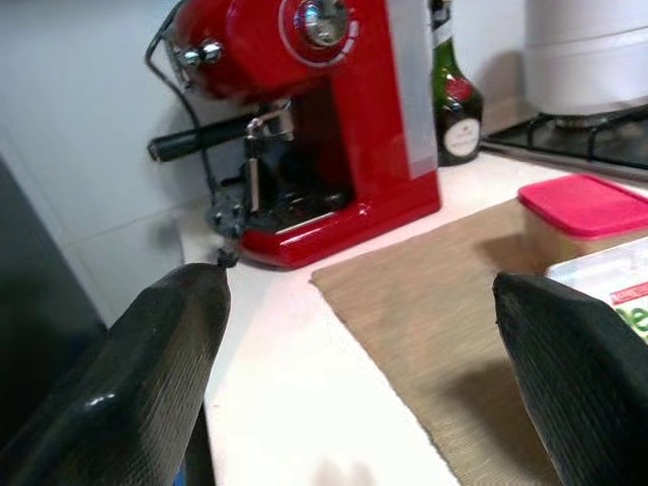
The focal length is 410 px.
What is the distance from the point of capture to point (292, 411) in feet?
0.890

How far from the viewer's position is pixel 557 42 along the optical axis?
0.532 metres

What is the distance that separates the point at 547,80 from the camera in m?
0.565

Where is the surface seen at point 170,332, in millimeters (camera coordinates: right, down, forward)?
(-26, 15, 67)

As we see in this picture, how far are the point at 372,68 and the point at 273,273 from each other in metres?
0.235

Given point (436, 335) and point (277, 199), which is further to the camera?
point (277, 199)

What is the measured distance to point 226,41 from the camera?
1.156 ft

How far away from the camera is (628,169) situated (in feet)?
1.514

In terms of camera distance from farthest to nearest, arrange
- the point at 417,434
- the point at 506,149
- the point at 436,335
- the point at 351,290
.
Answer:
1. the point at 506,149
2. the point at 351,290
3. the point at 436,335
4. the point at 417,434

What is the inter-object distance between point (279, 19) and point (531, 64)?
41.1 cm

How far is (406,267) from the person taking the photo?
15.94 inches

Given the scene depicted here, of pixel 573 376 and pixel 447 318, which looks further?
pixel 447 318

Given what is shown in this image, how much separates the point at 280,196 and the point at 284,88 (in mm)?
177

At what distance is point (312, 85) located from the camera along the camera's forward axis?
1.299ft

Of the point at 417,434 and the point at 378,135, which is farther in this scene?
the point at 378,135

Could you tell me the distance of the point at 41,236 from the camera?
47.0 cm

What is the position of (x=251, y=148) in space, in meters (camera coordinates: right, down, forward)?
(-0.078, -0.098, 0.425)

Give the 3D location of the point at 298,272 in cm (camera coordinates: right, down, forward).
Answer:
(-3.1, 3.2, 44.7)

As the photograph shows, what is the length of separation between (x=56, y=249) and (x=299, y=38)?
377mm

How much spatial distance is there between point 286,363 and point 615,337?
27.4 cm

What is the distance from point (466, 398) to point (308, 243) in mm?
243

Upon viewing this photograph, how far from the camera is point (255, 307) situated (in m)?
0.404

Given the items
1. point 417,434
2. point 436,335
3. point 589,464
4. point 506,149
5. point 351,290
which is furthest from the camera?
point 506,149
